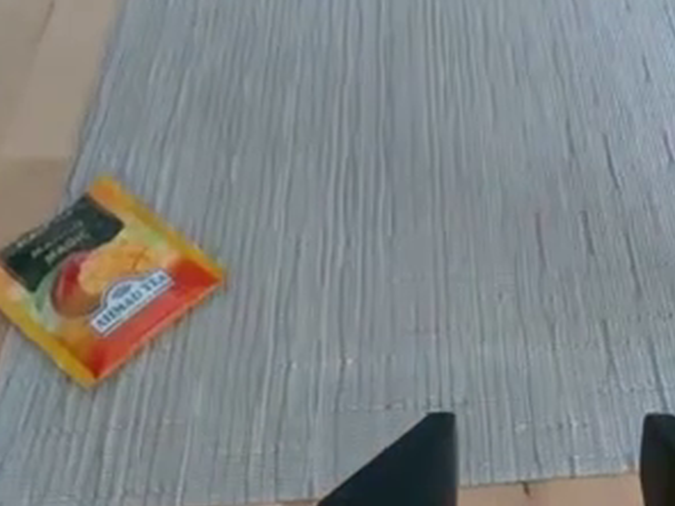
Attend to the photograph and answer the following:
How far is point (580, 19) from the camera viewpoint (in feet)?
1.243

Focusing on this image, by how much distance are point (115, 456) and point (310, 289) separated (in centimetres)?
8.9

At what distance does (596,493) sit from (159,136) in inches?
9.58

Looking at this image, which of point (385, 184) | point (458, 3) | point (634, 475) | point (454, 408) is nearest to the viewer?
point (634, 475)

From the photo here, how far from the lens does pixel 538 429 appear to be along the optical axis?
247 millimetres

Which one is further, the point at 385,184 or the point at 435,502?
the point at 385,184

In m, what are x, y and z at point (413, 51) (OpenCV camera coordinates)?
(0.039, -0.099, 0.376)

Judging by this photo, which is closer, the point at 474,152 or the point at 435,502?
the point at 435,502

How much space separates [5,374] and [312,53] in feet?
0.649

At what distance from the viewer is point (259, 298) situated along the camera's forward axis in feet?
0.974

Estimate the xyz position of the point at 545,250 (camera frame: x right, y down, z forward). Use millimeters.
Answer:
(84, -1, 293)

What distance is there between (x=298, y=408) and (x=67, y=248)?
117 mm

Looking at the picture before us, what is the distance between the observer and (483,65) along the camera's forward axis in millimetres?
365

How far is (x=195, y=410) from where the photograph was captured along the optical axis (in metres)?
0.271

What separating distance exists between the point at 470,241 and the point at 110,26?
225 millimetres

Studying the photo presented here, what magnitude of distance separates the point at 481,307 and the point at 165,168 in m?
0.153

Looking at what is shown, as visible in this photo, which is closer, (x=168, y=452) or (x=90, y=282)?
(x=168, y=452)

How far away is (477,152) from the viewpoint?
0.330 metres

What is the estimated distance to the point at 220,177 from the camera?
1.112 feet

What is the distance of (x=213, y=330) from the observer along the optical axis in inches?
11.43

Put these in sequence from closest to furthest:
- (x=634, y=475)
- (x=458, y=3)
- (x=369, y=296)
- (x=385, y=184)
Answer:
1. (x=634, y=475)
2. (x=369, y=296)
3. (x=385, y=184)
4. (x=458, y=3)

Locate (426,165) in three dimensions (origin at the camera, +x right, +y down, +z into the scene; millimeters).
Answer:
(40, -38, 329)

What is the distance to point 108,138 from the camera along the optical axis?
362 mm
